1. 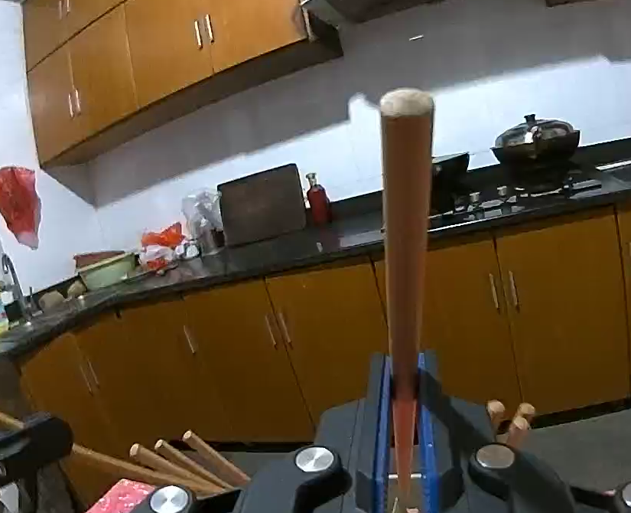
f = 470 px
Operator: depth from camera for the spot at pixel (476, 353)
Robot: About 1.42 m
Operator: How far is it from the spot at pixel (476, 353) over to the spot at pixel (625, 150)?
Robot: About 1.04 m
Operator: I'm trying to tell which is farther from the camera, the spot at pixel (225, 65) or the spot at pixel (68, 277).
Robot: The spot at pixel (68, 277)
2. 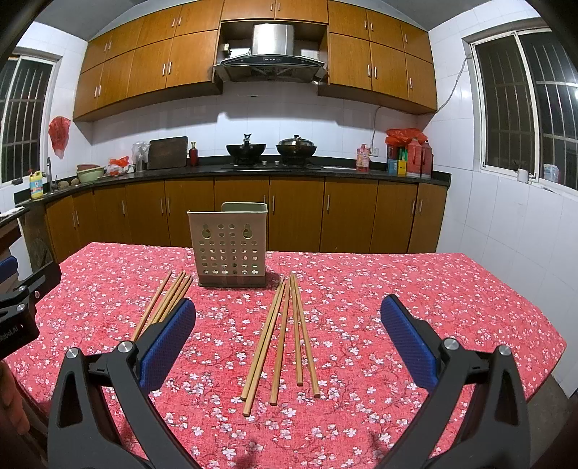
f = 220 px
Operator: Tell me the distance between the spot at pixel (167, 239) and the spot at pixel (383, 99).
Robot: About 2.21 m
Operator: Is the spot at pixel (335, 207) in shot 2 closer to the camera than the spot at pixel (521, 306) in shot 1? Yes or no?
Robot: No
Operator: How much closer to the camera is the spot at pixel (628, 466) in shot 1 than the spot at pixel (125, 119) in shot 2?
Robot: 0.59 m
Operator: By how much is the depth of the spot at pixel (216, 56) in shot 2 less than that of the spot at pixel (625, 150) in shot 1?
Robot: 0.26 m
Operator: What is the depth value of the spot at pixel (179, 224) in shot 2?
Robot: About 1.50 m
